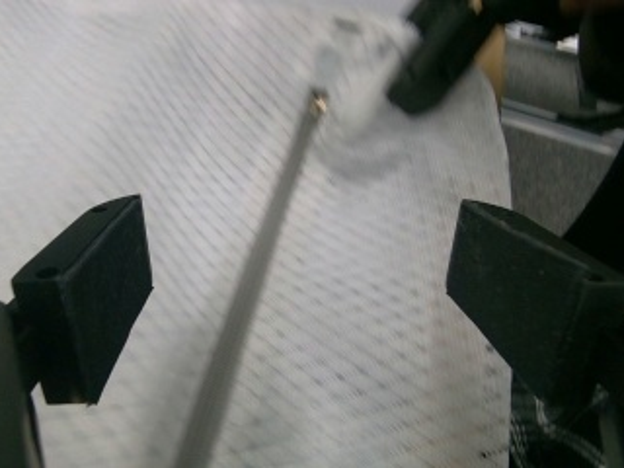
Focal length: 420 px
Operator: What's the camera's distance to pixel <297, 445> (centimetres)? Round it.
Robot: 13 centimetres.
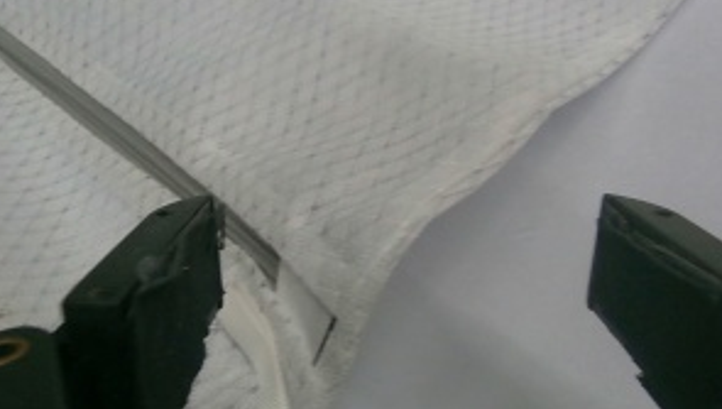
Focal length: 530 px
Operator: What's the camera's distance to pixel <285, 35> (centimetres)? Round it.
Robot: 18 centimetres.
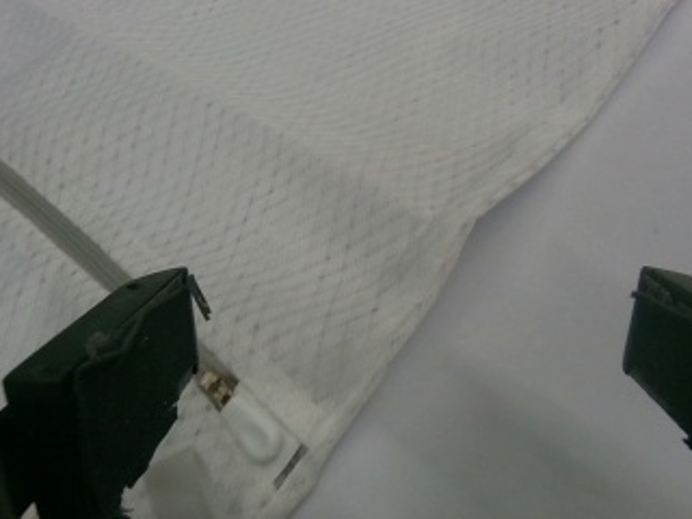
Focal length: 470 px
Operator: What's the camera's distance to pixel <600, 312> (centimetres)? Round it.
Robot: 15 centimetres.
